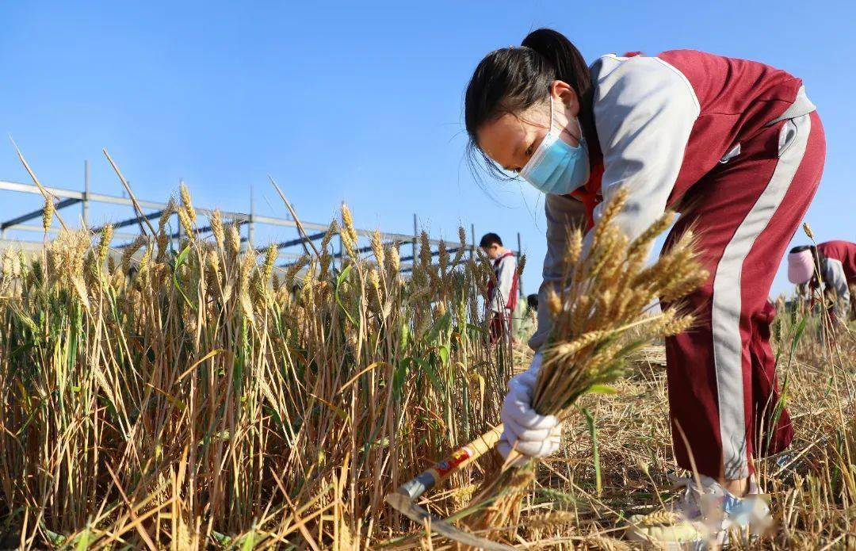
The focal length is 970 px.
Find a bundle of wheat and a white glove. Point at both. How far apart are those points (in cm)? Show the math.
Bundle of wheat: at (598, 332), depth ≈ 147.3 cm
White glove: at (526, 419), depth ≈ 157.3 cm
Gap across the image ≈ 17.7 cm
Depth gap = 157.3 − 147.3 = 10.0 cm
Total distance = √(gap across the image² + depth gap²) = √(17.7² + 10.0²) = 20.3 cm
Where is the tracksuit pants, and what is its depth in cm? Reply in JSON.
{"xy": [739, 299], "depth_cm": 187.6}
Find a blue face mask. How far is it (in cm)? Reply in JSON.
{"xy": [557, 162], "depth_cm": 194.1}
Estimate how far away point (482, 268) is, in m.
2.15
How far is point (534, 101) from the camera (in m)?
1.91
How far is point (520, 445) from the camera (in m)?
1.58
